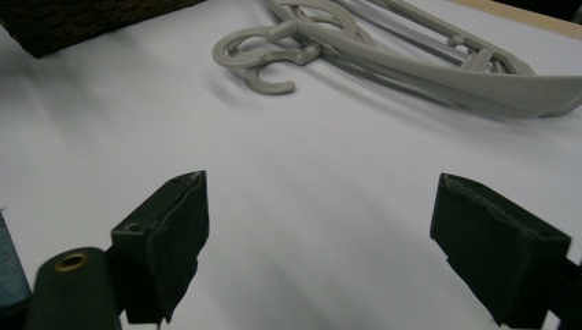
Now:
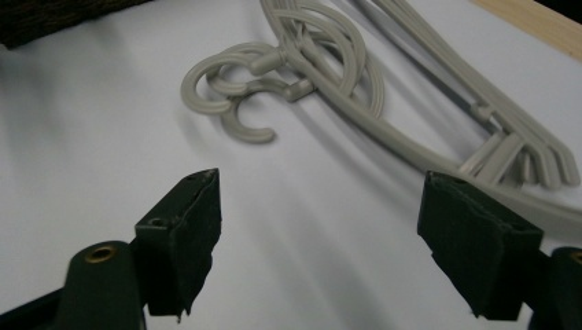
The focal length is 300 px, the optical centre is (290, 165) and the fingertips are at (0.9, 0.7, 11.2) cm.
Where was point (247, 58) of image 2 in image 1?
[264, 29]
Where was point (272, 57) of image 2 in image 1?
[286, 25]
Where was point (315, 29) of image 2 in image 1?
[312, 14]
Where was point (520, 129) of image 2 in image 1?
[488, 45]
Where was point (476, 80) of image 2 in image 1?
[446, 22]
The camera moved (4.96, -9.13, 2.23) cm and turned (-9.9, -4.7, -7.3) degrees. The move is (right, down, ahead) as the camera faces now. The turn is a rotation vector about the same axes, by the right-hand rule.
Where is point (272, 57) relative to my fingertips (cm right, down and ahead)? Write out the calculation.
In image 1: (286, 25)
Lens distortion: small
With the camera's turn undone = (286, 25) rotated by (9.9, 4.7, 7.3) degrees = (335, -43)
Disparity in y = -43 − 57 = -100 px
Pixels from centre = -43 − 165 = -208 px
Depth = (focal length × move down − pixels from centre × move ahead) ÷ disparity = (300 × (-9.13) − (-208) × 2.23) ÷ (-100) = (-2739 − (-463.84)) ÷ (-100) = -2275.16 ÷ (-100) = 22.8 cm
Right of the camera = (x − centre x) × depth ÷ focal length = (272 − 290) × 22.8 ÷ 300 = -1.4 cm
Down from the camera = (y − centre y) × depth ÷ focal length = (57 − 165) × 22.8 ÷ 300 = -8.2 cm
Offset = (right, down, depth) − fingertips = (-1.4, -8.2, 22.8) − (0.9, 0.7, 11.2) = (-2.3, -8.9, 11.6) cm
Would the fingertips close on that exact spot? no
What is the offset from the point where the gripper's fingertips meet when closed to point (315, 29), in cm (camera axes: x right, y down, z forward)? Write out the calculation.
In image 1: (312, 14)
Lens distortion: small
With the camera's turn undone = (312, 14) rotated by (9.9, 4.7, 7.3) degrees = (366, -54)
Disparity in y = -54 − 29 = -83 px
Pixels from centre = -54 − 165 = -219 px
Depth = (focal length × move down − pixels from centre × move ahead) ÷ disparity = (300 × (-9.13) − (-219) × 2.23) ÷ (-83) = (-2739 − (-488.37)) ÷ (-83) = -2250.63 ÷ (-83) = 27.1 cm
Right of the camera = (x − centre x) × depth ÷ focal length = (315 − 290) × 27.1 ÷ 300 = 2.3 cm
Down from the camera = (y − centre y) × depth ÷ focal length = (29 − 165) × 27.1 ÷ 300 = -12.3 cm
Offset = (right, down, depth) − fingertips = (2.3, -12.3, 27.1) − (0.9, 0.7, 11.2) = (1.4, -13.0, 15.9) cm
Would the fingertips close on that exact spot? no
